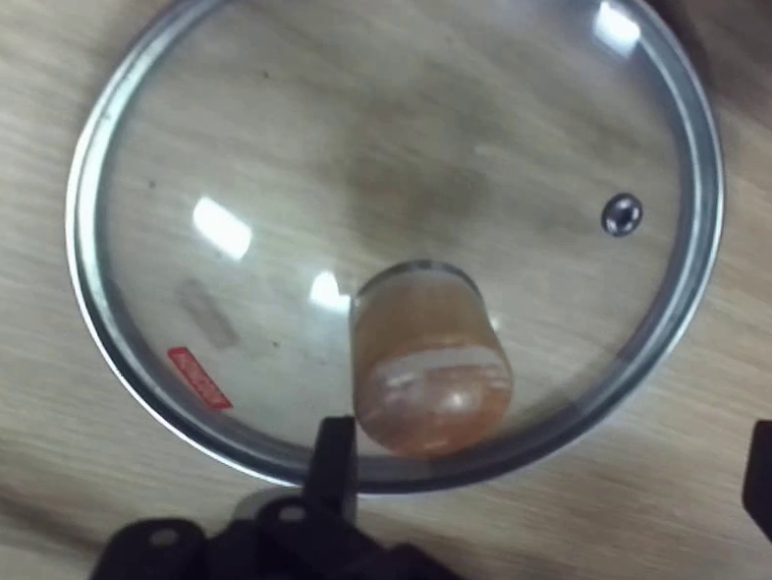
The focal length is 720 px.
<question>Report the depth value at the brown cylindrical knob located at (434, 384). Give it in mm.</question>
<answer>175 mm</answer>
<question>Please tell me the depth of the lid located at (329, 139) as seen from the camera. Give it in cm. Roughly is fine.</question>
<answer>19 cm</answer>
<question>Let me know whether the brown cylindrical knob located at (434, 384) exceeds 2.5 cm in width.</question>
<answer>yes</answer>
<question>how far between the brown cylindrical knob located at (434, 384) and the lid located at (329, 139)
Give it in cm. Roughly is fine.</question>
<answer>7 cm</answer>
